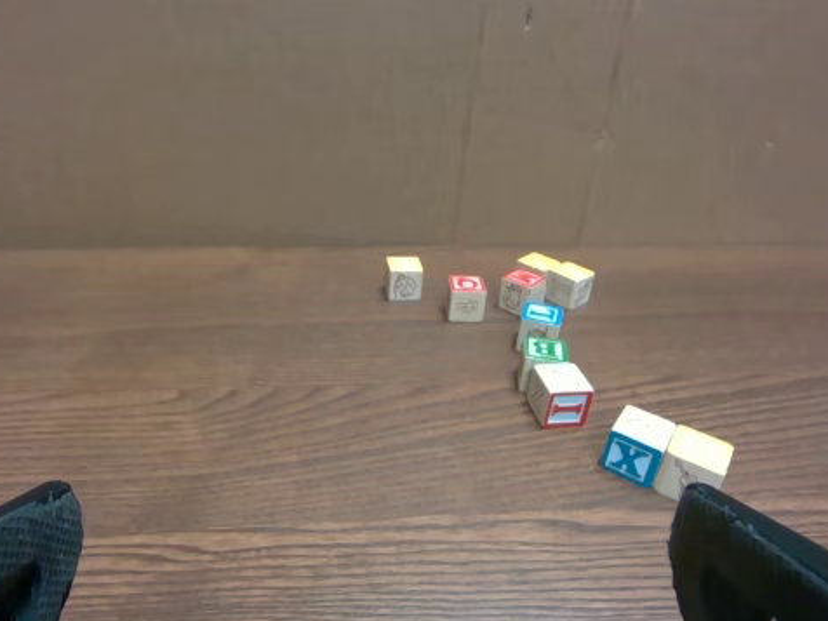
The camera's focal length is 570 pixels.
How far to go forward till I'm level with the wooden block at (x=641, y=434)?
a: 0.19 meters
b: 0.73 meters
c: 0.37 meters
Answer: a
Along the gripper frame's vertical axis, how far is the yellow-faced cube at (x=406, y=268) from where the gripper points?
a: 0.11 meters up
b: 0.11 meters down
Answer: b
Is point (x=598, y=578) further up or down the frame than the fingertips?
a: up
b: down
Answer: b
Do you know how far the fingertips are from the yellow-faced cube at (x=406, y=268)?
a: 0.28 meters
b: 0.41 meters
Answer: b
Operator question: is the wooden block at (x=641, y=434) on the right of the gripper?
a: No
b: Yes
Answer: b
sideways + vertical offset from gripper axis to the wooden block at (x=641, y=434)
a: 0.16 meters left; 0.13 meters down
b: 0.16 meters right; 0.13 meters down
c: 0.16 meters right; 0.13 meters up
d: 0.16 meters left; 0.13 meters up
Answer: b
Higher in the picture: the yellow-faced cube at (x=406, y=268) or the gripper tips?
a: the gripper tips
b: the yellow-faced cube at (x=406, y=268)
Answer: b
